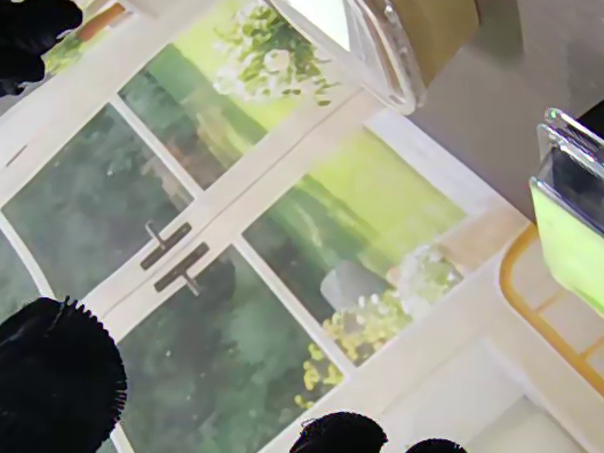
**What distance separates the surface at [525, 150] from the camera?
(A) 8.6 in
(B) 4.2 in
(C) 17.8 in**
(C) 17.8 in

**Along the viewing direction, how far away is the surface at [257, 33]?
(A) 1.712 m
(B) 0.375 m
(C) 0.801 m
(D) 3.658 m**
(C) 0.801 m

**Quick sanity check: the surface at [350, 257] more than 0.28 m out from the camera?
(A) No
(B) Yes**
(B) Yes

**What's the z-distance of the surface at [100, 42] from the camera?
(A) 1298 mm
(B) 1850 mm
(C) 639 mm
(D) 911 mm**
(D) 911 mm

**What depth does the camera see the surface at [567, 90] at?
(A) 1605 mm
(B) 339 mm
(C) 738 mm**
(B) 339 mm

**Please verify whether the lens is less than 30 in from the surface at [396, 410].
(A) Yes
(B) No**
(A) Yes

